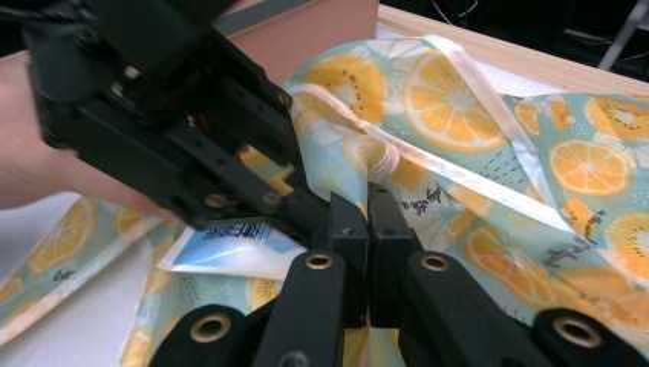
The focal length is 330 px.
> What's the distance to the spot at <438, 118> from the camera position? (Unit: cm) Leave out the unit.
16.2
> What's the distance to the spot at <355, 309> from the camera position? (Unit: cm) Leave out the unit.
7.7
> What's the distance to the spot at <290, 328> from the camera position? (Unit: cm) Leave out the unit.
5.3
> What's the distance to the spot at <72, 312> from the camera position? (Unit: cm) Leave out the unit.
20.0
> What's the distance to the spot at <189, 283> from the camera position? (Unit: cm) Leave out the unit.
18.4
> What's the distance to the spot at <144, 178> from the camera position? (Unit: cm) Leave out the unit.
11.5
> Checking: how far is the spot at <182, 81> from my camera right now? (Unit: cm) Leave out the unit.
13.0
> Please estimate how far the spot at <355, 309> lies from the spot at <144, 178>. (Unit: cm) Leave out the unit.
8.6
